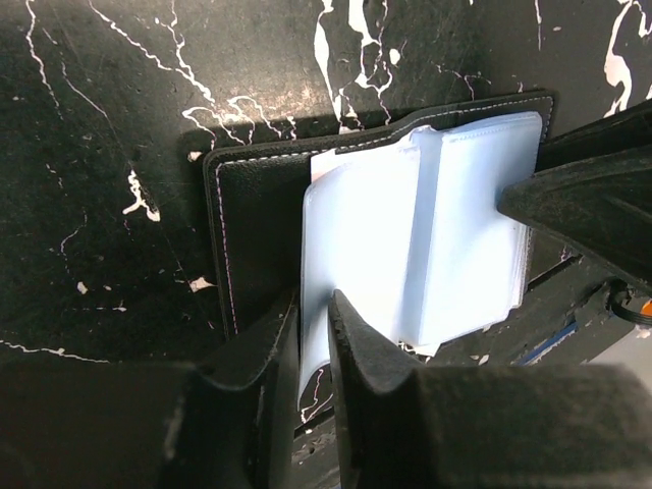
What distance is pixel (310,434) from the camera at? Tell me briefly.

Close to 20.1 centimetres.

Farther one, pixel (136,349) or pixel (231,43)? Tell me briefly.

Pixel (136,349), it's more distant.

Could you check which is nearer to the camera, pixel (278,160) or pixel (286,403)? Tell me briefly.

Looks like pixel (286,403).

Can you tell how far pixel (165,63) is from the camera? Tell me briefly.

Roughly 10.1 centimetres from the viewpoint.

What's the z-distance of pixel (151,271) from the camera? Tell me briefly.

Pixel (151,271) sits about 12.3 centimetres away.

